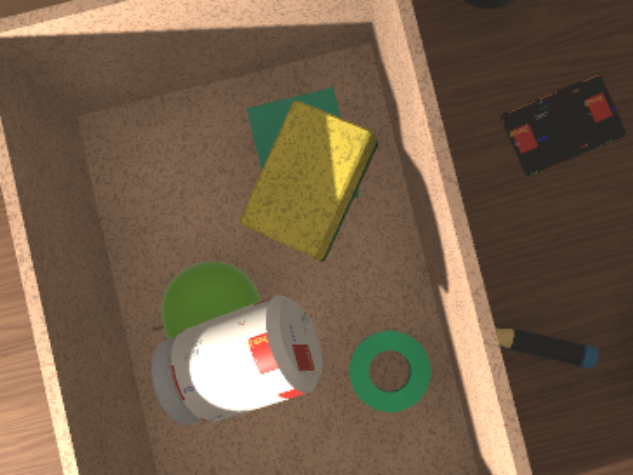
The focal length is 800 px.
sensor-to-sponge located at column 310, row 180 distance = 568 mm
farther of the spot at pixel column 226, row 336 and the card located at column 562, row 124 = the card located at column 562, row 124
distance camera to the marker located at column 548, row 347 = 598 mm
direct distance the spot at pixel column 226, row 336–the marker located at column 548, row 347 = 258 mm
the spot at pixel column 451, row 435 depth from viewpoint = 607 mm
